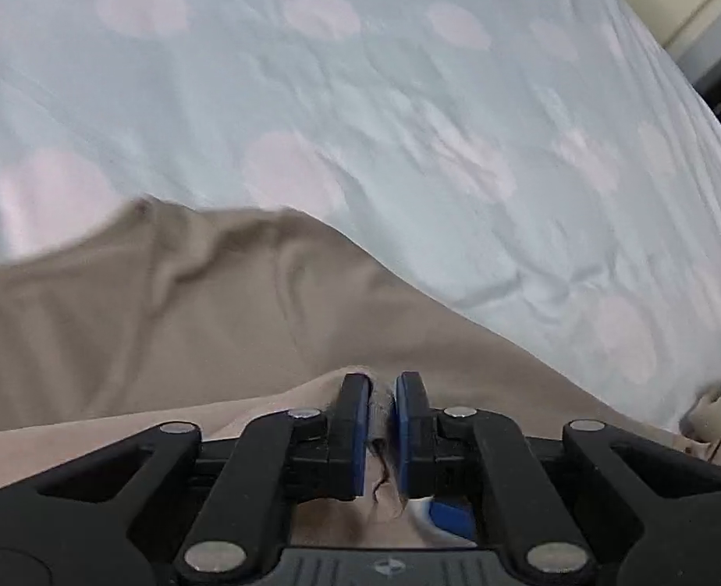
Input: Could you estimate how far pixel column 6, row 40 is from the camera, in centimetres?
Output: 31.6cm
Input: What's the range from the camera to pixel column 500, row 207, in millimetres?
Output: 429mm
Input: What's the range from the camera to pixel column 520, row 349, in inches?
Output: 14.3in
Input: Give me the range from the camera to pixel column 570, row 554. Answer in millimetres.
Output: 62mm
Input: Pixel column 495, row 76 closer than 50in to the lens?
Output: yep
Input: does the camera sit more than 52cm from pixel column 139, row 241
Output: nope
